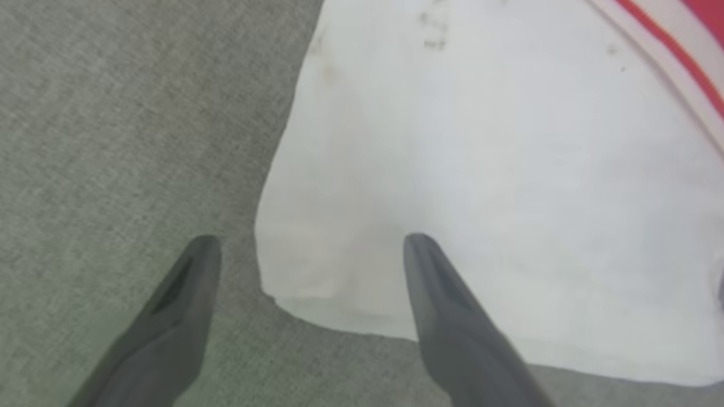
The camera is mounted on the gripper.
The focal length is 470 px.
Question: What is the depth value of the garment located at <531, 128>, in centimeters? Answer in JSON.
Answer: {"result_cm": 13.0}

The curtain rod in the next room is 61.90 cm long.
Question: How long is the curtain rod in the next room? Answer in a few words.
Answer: 61.90 cm

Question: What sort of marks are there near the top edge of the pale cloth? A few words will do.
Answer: Small brownish smudges or stains

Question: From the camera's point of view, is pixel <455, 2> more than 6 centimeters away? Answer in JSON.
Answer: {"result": true}

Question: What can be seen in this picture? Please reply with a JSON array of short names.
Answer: ["white fabric with red trim", "grey surface", "two gripper fingers"]

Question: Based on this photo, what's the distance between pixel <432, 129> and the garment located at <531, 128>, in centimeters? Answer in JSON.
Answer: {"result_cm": 2.8}

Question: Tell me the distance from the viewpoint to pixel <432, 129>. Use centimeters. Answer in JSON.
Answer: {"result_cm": 12.6}

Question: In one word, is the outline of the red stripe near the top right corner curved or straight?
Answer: Curved

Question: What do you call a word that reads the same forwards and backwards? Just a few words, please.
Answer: A palindrome

